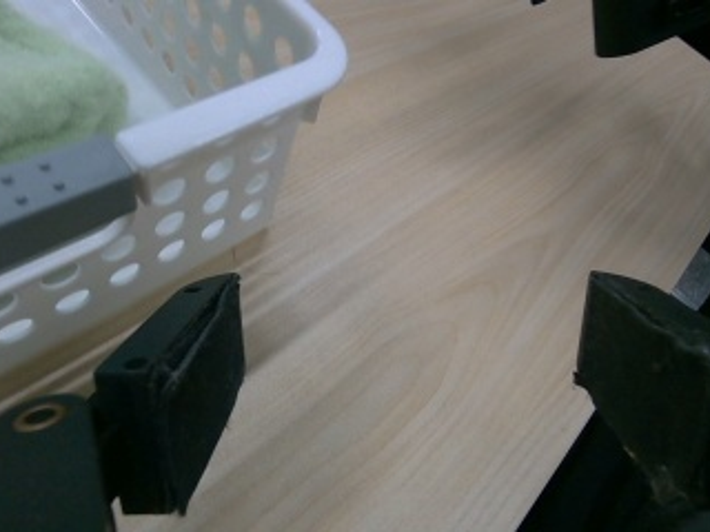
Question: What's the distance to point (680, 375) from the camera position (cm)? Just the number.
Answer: 6.7

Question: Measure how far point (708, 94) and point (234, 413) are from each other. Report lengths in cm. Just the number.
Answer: 42.4

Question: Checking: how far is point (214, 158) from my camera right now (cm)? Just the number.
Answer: 12.7

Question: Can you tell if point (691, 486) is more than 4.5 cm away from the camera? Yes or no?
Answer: Yes

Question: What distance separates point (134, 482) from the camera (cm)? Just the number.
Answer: 6.8

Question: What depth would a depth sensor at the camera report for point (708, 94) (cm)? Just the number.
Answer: 36.6

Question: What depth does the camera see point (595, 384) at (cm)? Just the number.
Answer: 8.8

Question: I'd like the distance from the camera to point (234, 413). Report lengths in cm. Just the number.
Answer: 15.3

